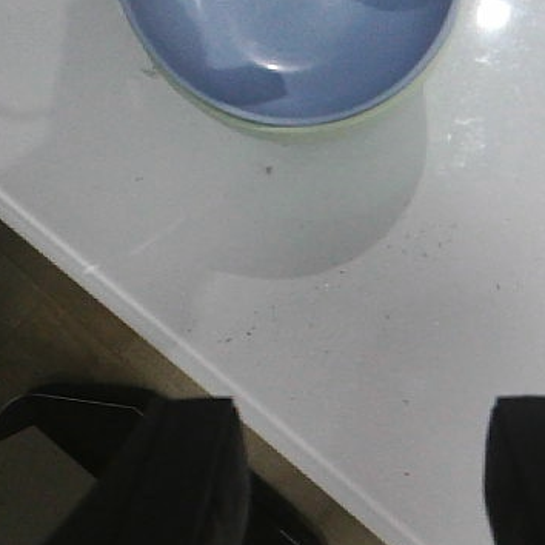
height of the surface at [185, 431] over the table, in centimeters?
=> ~23.3 cm
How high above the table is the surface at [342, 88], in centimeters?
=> ~2.0 cm
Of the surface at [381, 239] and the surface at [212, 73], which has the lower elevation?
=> the surface at [381, 239]
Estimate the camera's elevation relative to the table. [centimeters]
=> ~33.3 cm
